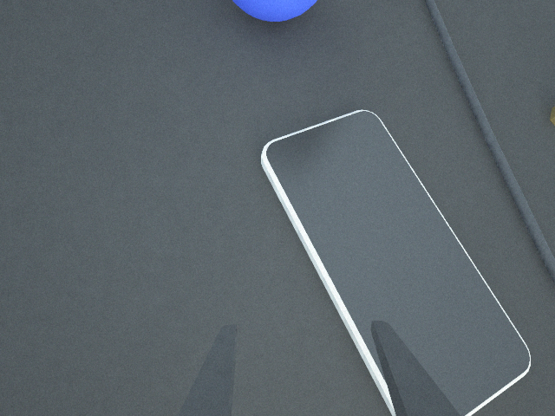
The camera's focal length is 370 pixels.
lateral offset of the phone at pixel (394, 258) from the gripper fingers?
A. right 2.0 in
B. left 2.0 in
A
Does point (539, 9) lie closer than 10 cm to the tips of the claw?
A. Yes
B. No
B
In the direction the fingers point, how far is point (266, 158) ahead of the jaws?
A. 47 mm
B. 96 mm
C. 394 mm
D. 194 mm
B
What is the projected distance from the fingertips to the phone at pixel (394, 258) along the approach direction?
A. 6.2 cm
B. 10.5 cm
A
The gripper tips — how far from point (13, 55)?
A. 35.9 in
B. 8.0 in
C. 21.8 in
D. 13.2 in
B
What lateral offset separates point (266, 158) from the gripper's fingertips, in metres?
left 0.011 m
